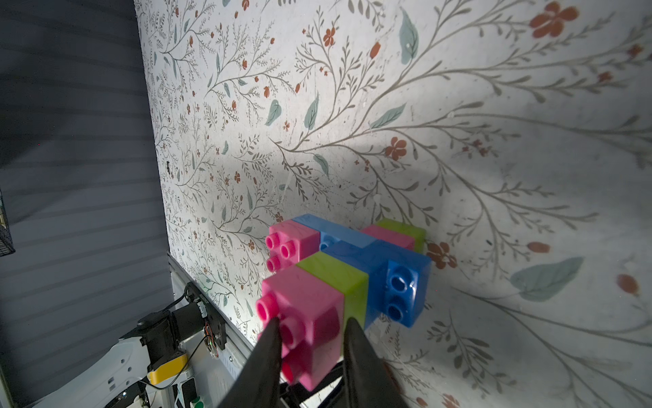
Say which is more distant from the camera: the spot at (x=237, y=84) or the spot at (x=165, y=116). the spot at (x=165, y=116)
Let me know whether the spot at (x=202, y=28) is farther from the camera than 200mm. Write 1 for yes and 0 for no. 1
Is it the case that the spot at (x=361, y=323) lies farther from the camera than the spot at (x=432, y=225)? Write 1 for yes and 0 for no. 0
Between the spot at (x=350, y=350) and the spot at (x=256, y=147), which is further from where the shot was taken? the spot at (x=256, y=147)
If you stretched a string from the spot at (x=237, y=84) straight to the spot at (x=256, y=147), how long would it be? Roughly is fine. 82mm
